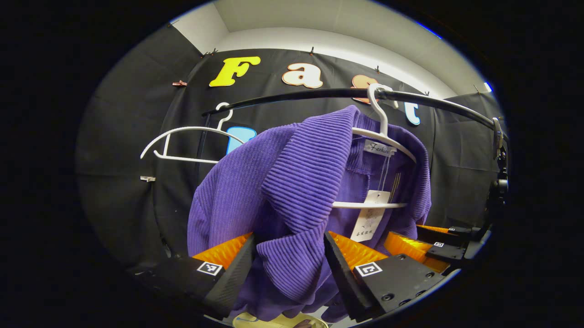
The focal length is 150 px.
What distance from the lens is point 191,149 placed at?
687mm

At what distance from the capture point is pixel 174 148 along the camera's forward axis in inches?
26.95

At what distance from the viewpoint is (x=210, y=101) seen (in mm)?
673

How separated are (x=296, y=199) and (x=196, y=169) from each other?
0.485 m

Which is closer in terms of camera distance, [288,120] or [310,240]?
[310,240]

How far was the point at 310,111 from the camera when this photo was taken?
0.673 metres

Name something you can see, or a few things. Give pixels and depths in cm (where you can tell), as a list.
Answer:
- black rail [296, 95]: 22.6 cm
- purple ribbed jacket [255, 191]: 12.6 cm
- empty white hanger [182, 141]

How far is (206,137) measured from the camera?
68.9cm

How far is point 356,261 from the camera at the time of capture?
0.240 feet

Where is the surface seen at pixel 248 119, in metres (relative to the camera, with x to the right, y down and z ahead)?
(-0.221, -0.270, 0.671)

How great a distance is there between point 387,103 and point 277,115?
0.660 meters

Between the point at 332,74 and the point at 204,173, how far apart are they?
97.8 centimetres

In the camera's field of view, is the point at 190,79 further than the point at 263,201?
Yes

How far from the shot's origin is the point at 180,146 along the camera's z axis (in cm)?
68.6

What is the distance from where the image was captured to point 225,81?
0.669 meters

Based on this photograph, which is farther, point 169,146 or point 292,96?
point 169,146

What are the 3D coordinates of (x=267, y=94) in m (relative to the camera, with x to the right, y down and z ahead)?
(-0.134, -0.431, 0.669)

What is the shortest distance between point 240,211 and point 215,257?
2.19 inches
